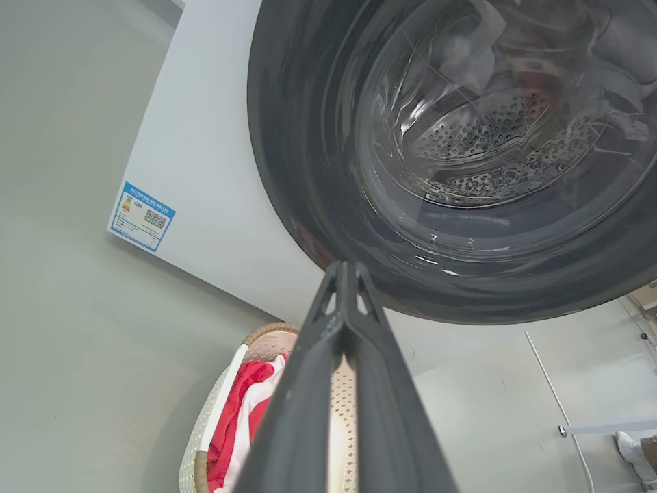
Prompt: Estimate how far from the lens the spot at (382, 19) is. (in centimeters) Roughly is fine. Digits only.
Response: 26

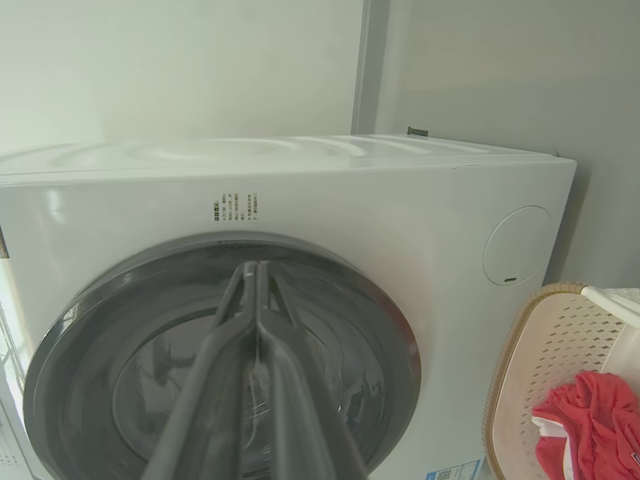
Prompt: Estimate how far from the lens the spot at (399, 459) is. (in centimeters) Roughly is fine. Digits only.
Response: 57

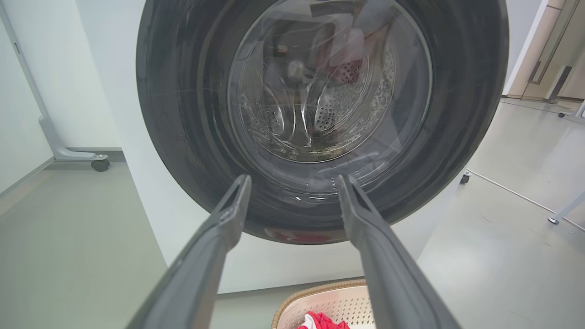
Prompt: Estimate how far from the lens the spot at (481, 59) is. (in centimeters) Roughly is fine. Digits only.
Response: 28

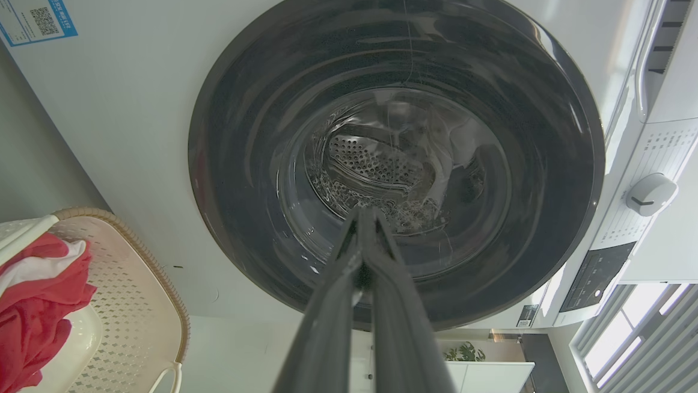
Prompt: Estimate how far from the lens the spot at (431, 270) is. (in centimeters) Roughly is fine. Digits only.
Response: 44

